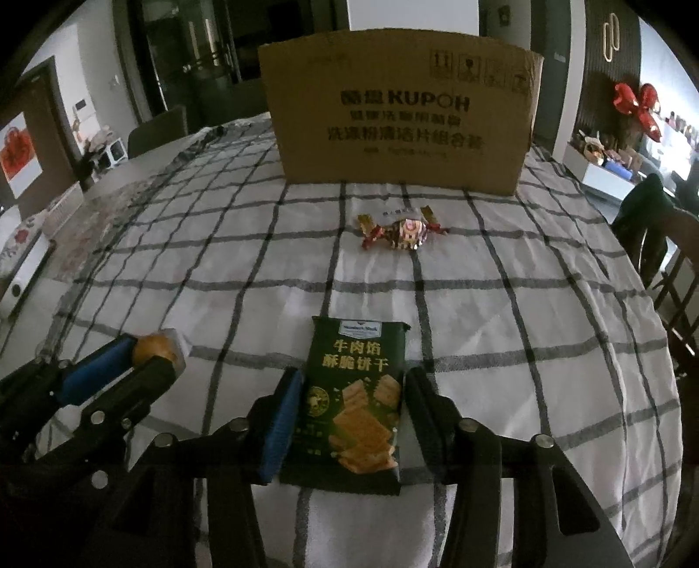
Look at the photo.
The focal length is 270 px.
Operator: Please verify whether the lens is less than 0.069m from the bench at (524, 350). True or false?
Robot: false
Operator: Please verify whether the lens is less than 0.2m from the green cracker packet at (356, 402). True or false?
Robot: true
Operator: Please verify whether the lens is less than 0.2m from pixel (420, 271). True or false?
Robot: true
Operator: Please verify whether the lens is less than 0.4m from the cardboard box at (402, 127). True or false?
Robot: true
